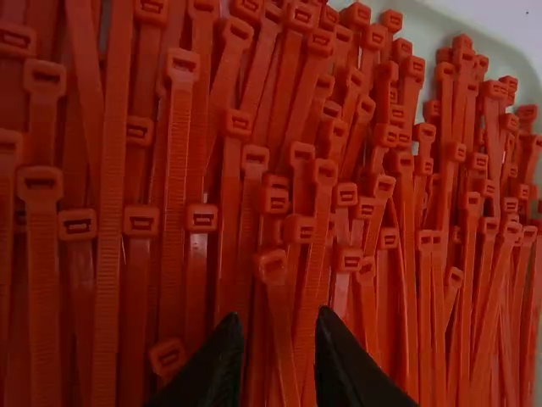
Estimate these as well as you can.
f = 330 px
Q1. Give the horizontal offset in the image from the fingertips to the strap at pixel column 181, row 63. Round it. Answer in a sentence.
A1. The horizontal offset in the image from the tool tip to the strap at pixel column 181, row 63 is 3 cm left.

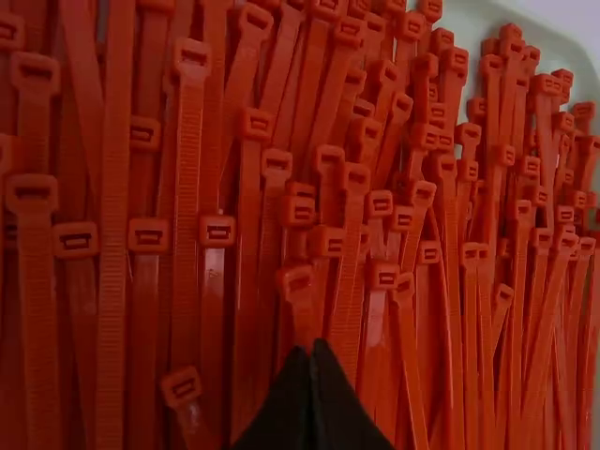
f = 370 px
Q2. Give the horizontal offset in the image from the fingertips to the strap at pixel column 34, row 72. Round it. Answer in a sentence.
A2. The horizontal offset in the image from the tool tip to the strap at pixel column 34, row 72 is 6 cm left.

